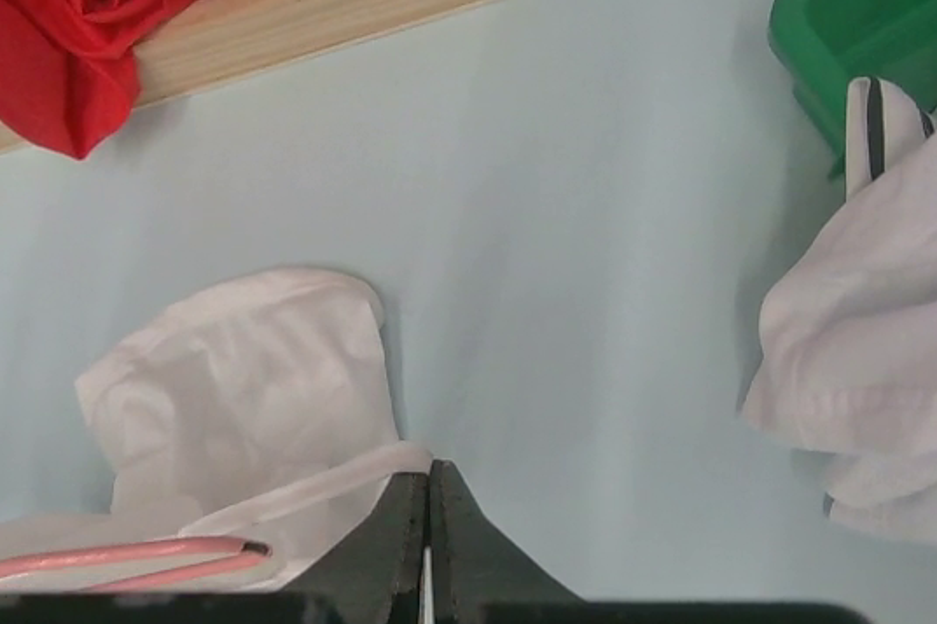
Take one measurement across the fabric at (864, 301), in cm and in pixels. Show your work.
Real size ~ 16.7 cm
Opposite edges: (864, 81), (864, 528)
Size in the image = 528 - 81 = 447 px
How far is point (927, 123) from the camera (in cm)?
23.2
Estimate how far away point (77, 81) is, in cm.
38.3
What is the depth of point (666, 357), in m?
0.315
